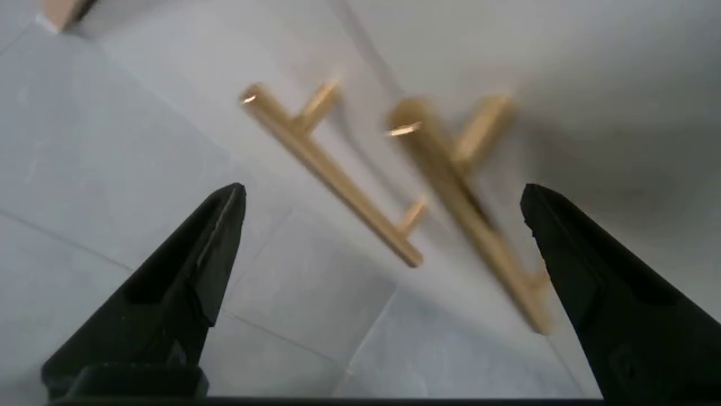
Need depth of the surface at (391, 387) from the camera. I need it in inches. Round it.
30
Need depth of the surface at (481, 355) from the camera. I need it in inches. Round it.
28
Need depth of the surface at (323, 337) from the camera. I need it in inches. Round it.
30
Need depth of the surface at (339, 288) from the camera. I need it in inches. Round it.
30
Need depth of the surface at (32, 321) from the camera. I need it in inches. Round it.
19
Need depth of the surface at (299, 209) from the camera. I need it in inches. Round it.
26
